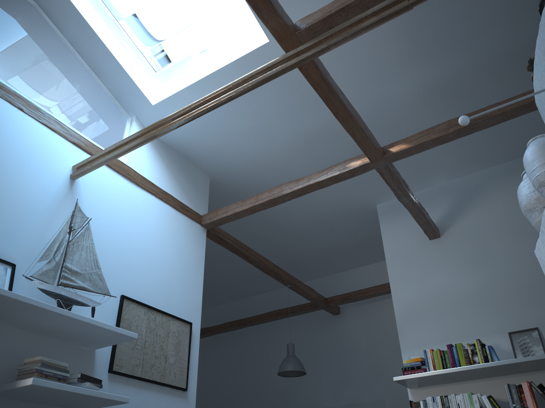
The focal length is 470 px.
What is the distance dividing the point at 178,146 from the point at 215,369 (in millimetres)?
5134

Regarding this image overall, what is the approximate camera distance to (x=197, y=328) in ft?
15.7

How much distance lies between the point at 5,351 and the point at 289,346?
12.9ft

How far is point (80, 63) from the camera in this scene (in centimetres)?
464

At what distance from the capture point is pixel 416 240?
5915 mm

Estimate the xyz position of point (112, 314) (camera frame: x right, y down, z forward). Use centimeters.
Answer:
(-134, 92, 393)

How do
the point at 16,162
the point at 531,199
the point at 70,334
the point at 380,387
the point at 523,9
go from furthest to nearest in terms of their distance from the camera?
the point at 380,387 > the point at 523,9 > the point at 16,162 > the point at 70,334 > the point at 531,199

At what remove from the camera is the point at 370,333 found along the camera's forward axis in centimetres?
750

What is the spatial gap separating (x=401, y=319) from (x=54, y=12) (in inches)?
193

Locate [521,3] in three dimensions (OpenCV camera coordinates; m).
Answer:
(2.07, -1.67, 3.91)

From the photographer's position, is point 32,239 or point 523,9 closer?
point 32,239

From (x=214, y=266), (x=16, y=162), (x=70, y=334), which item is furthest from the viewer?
(x=214, y=266)

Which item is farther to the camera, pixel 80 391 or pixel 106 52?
pixel 106 52

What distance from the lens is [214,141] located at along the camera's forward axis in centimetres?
529

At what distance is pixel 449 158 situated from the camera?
5.65m

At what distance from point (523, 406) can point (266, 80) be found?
3.65 meters

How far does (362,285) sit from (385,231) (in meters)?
2.02

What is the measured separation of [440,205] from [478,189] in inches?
19.1

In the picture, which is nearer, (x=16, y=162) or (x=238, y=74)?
(x=16, y=162)

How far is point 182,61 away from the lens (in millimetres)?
4781

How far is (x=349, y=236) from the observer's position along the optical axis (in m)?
7.23

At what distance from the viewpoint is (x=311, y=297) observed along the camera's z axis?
287 inches

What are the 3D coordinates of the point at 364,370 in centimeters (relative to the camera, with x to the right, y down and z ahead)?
(142, 257, 729)
